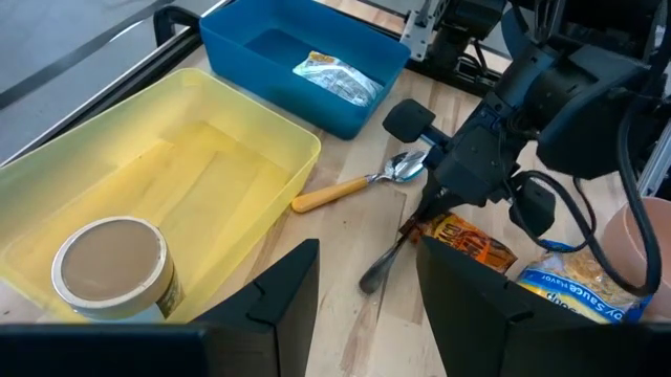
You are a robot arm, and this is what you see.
Query: Give me the depth of the yellow bin at (156, 189). Give it in cm.
Result: approx. 35.8 centimeters
Query: What is the distance between the camera and the spot at pixel (504, 155)? Give it in cm.
Result: approx. 29.3 centimeters
Query: Quick sanity check: the spot at pixel (62, 70) more than 78 centimeters out from the camera?
Result: yes
Query: is the spot at pixel (466, 116) more distant from the lens than the spot at pixel (69, 159)
Result: yes
Query: Between the wooden-handled spoon at (347, 190) and the spot at pixel (152, 268), which is further from where the shot was taken?
Result: the wooden-handled spoon at (347, 190)
Query: Is the spot at pixel (412, 223) farther from the camera than the spot at pixel (584, 130), or is it the other way around?
Result: the spot at pixel (412, 223)
Query: Work out how far the yellow bin at (156, 189) is from the spot at pixel (152, 268). Give it in cm.
Result: approx. 18.4 centimeters
Query: Can you estimate how far the wooden-handled spoon at (347, 190) is from the spot at pixel (69, 159)? Give it in cm.
Result: approx. 28.0 centimeters
